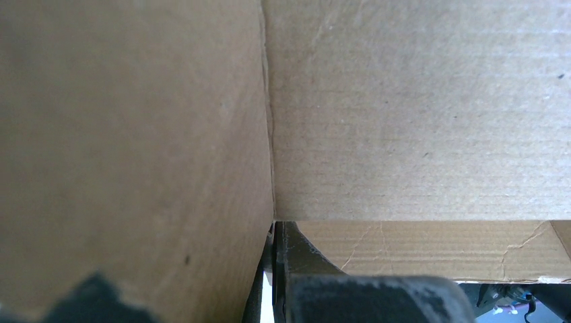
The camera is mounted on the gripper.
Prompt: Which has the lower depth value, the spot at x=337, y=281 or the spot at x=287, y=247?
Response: The spot at x=337, y=281

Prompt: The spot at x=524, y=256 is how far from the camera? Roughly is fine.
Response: 18 cm

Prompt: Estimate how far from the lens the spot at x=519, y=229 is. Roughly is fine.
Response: 18 cm

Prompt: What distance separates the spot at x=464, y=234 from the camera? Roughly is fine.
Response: 18 cm

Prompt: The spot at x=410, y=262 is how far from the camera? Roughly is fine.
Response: 17 cm

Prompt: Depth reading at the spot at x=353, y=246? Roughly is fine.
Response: 17 cm

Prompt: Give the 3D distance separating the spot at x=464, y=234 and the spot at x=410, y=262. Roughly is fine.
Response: 4 cm

